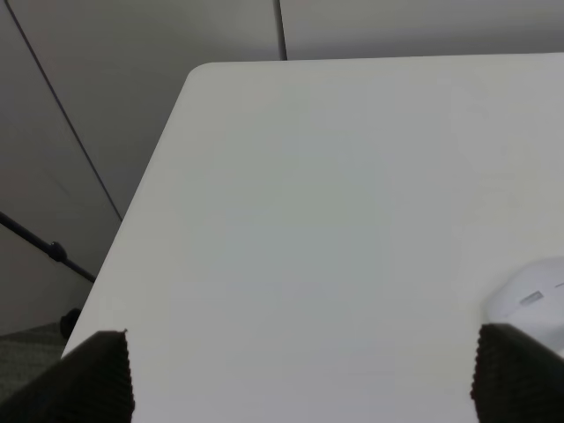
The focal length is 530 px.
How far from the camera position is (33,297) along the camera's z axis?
3.660ft

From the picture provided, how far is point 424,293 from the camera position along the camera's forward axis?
1.374ft

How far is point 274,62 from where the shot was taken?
0.645 meters

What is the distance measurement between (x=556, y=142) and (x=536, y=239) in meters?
0.123

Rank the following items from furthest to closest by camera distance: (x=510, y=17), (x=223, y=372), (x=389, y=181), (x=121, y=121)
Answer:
(x=121, y=121) → (x=510, y=17) → (x=389, y=181) → (x=223, y=372)

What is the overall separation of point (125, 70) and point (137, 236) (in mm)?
320

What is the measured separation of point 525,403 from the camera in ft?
0.320

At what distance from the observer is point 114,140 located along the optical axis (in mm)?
818

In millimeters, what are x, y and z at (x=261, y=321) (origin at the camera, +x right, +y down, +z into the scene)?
(-15, 87, 416)

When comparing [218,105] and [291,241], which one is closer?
[291,241]

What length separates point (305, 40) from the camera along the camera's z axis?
65.1 centimetres

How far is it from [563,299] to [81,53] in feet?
2.021

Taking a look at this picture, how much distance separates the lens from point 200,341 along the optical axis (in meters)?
0.409

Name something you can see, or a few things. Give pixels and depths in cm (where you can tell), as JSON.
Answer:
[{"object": "mouse", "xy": [533, 300], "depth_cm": 40.4}, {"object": "dark bar", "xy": [43, 247]}]

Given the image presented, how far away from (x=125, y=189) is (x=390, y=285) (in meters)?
0.600

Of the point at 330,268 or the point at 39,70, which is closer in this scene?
the point at 330,268

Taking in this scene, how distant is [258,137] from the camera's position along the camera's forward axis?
1.820 feet

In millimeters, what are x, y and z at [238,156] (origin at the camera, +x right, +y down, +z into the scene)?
(-43, -52, 540)
